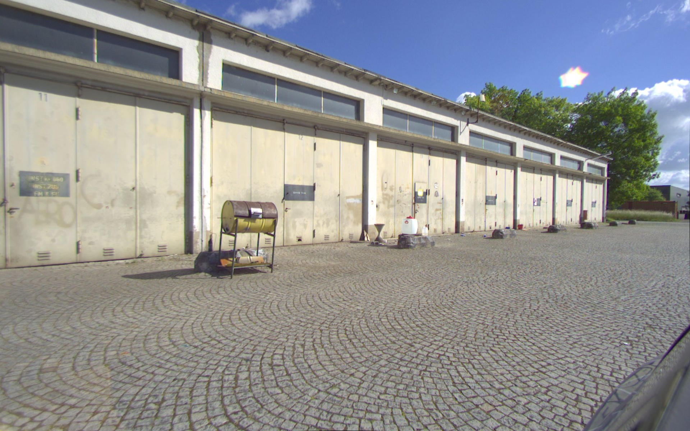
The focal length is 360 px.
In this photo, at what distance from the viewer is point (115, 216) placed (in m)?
7.80

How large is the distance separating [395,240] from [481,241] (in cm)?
318

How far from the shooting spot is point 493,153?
60.1 ft

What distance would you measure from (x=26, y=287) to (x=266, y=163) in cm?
596

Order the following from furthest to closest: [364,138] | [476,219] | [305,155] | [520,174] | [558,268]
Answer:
[520,174]
[476,219]
[364,138]
[305,155]
[558,268]

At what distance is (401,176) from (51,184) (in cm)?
1066

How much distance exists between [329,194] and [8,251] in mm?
7756

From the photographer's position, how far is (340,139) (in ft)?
39.0

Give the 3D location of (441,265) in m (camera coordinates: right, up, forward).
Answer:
(2.21, -1.15, 7.84)

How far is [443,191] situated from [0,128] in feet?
46.7

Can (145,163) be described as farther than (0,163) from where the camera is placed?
Yes

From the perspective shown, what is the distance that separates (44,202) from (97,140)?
1.53 metres

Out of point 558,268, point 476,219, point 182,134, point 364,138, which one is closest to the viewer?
point 558,268

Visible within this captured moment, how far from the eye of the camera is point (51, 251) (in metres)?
7.09

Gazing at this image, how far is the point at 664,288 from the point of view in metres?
6.37

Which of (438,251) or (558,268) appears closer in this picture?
(558,268)

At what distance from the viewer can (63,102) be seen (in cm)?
718

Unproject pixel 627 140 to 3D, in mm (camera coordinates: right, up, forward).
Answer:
(29323, 6976, 36455)

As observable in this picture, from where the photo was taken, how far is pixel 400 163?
1383 centimetres

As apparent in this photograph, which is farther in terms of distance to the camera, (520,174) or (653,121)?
(653,121)

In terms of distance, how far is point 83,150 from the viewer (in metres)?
7.40

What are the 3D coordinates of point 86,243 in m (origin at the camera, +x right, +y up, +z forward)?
(-5.34, -0.65, 7.50)

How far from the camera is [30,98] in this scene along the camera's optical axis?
682 centimetres
